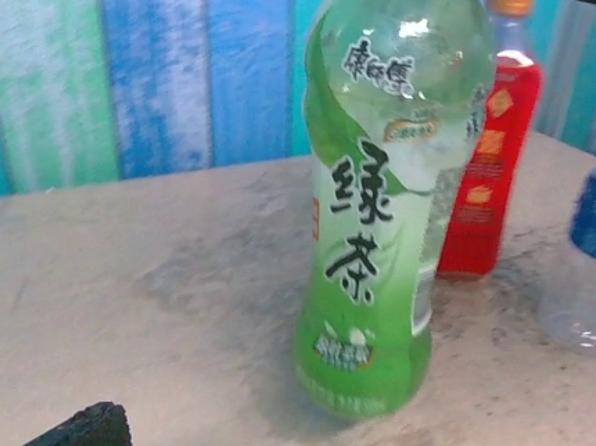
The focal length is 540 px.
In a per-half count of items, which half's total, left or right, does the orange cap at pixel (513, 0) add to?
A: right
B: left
A: right
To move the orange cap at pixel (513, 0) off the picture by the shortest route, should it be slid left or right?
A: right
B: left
A: right
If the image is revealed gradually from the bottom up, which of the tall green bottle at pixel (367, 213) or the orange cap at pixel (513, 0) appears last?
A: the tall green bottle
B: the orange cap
B: the orange cap
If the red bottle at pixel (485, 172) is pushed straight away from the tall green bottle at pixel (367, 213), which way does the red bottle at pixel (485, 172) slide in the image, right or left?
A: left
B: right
B: right
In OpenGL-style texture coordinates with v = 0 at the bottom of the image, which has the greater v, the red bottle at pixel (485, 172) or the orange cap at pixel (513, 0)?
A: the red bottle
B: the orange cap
B: the orange cap
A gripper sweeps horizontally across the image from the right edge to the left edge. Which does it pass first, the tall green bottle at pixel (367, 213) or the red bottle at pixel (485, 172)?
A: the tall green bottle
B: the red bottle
B: the red bottle
